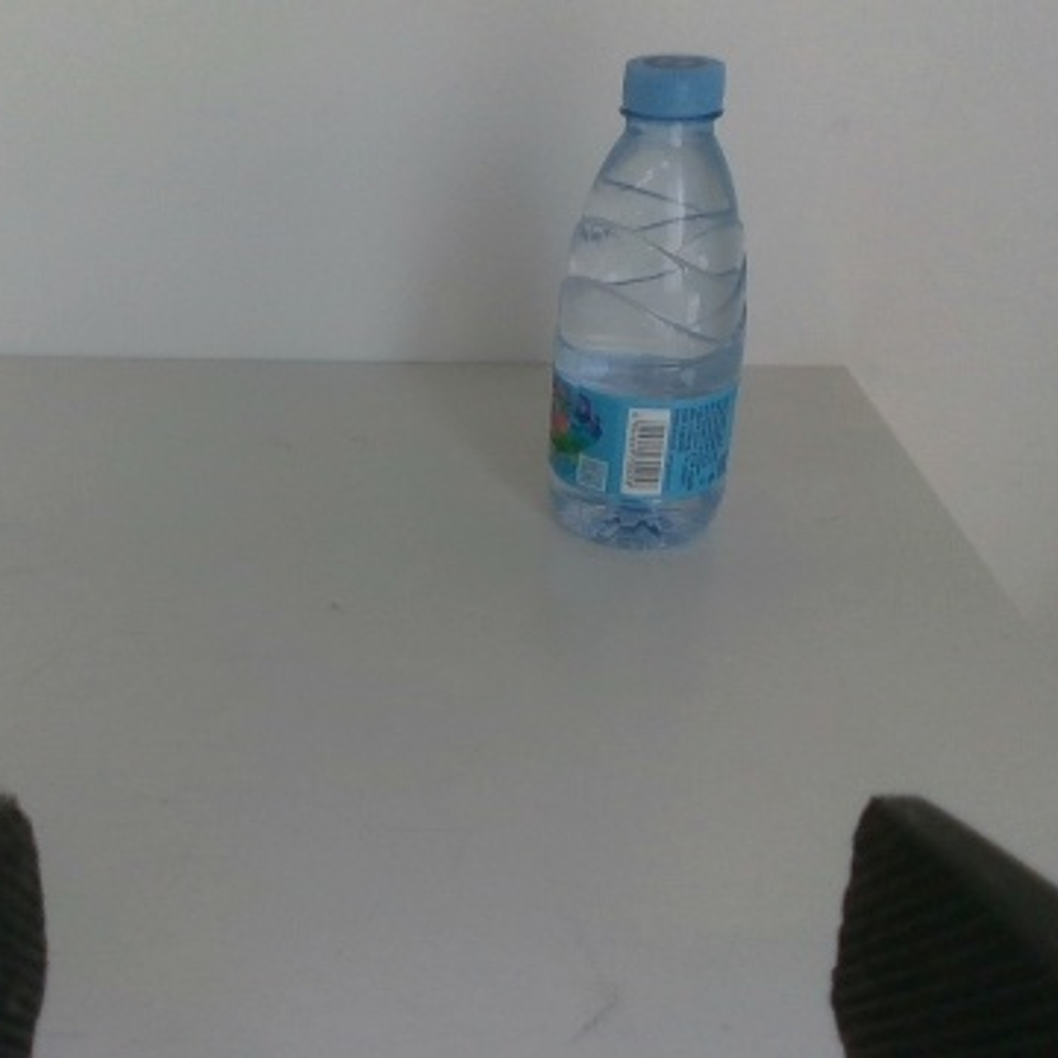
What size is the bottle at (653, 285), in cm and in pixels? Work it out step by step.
Real size ≈ 16.7 cm
Edges: (636, 548), (669, 56)
Size in the image = sqrt((669 - 636)^2 + (548 - 56)^2) = 493 px
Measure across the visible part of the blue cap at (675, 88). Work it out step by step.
Real size ≈ 3.0 cm
Edges: (624, 88), (721, 88)
Size in the image = 721 - 624 = 97 px
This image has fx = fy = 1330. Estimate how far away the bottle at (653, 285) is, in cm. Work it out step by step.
Distance = focal length * real size / size in the image = 1330 * 16.7 / 493 = 45.1 cm
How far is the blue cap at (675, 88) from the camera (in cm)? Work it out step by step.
Distance = focal length * real size / size in the image = 1330 * 3.0 / 97 = 41.1 cm
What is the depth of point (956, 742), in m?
0.394
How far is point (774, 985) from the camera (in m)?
0.312
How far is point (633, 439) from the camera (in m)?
0.459
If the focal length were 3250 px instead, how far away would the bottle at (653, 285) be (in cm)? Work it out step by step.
Distance = focal length * real size / size in the image = 3250 * 16.7 / 493 = 110.1 cm
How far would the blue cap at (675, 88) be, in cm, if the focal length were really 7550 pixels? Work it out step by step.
Distance = focal length * real size / size in the image = 7550 * 3.0 / 97 = 233.5 cm
